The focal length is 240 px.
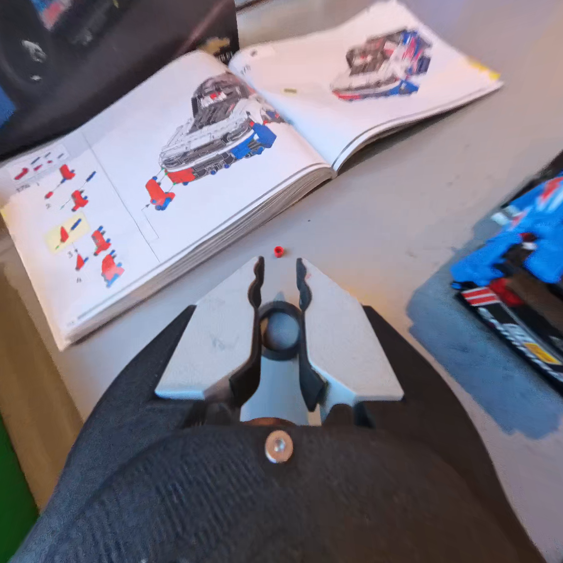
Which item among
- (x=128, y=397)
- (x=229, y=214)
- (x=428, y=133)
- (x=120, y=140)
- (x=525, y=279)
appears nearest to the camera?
(x=128, y=397)

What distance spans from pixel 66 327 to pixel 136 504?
17.6cm

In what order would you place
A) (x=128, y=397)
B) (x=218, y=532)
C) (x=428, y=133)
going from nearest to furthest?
(x=218, y=532) → (x=128, y=397) → (x=428, y=133)

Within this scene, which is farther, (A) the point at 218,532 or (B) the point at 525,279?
(B) the point at 525,279

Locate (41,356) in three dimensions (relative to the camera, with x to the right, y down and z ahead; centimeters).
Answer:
(-17.6, 5.5, 17.3)

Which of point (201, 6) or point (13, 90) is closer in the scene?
point (13, 90)

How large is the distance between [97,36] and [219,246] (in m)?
0.22

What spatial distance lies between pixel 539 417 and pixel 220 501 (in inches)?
9.08

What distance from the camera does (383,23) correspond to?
31.6 cm

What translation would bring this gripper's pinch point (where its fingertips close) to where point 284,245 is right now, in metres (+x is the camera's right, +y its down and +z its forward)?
(0.003, -0.016, 0.055)

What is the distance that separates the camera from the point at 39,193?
0.21 m

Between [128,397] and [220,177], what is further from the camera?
[220,177]

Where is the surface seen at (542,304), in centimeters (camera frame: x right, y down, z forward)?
(13.1, 1.2, 11.9)

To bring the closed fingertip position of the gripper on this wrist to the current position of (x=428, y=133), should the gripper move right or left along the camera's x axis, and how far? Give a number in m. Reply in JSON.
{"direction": "right", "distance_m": 0.159}

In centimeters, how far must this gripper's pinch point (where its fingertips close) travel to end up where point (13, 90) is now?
27.8

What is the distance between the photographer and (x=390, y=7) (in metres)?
0.32

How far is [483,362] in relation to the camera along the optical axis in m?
0.17

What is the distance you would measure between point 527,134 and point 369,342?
0.34 metres

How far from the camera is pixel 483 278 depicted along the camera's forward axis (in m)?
0.14

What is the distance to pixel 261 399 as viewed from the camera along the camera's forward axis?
0.17 metres

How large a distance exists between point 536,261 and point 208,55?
334 millimetres

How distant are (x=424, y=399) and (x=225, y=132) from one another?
0.787 ft

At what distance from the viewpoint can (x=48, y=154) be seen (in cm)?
22.7

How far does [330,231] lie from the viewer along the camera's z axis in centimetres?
21.2

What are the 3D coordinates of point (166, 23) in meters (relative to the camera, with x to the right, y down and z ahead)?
(-0.111, -0.250, 0.228)

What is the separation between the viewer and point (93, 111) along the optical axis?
245mm

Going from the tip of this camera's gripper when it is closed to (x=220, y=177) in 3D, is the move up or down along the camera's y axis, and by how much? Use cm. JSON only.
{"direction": "up", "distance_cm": 7.3}
